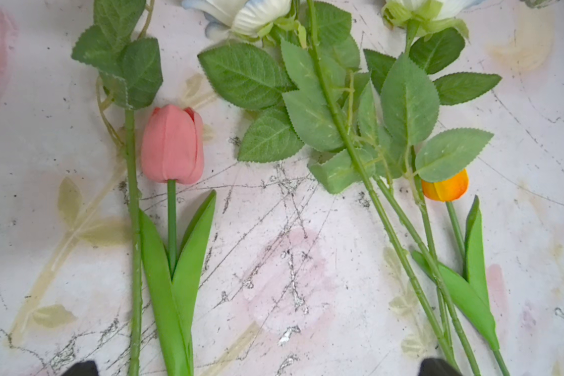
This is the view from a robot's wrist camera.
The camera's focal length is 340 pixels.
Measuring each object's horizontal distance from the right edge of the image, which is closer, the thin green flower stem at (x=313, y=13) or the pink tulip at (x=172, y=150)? The thin green flower stem.
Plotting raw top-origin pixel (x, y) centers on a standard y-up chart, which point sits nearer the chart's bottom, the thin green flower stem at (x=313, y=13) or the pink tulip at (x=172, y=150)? The thin green flower stem.
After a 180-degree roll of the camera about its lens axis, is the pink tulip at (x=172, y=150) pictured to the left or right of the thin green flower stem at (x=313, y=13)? Right.
